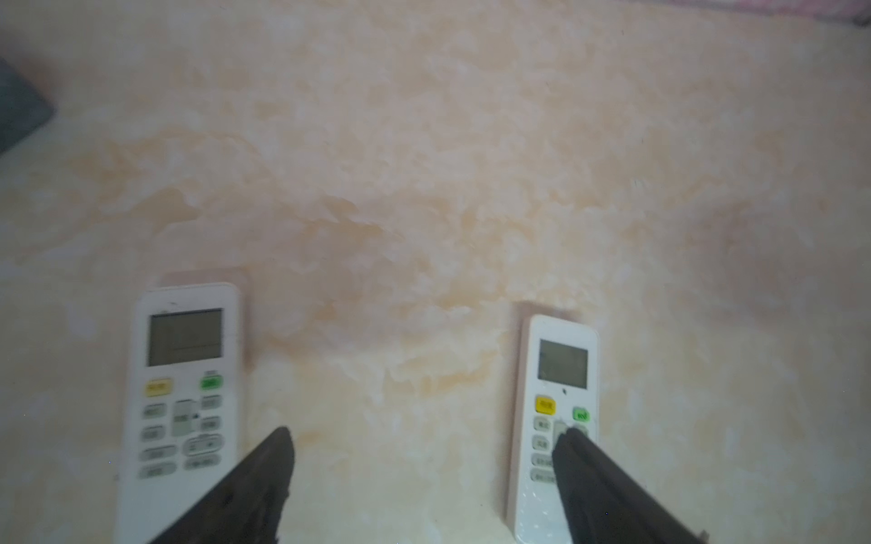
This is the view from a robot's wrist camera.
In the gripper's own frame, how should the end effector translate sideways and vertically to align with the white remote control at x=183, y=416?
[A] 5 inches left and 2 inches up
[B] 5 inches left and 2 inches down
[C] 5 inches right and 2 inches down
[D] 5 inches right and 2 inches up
B
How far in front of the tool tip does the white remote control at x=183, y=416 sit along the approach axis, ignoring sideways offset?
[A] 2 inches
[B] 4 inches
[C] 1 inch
A
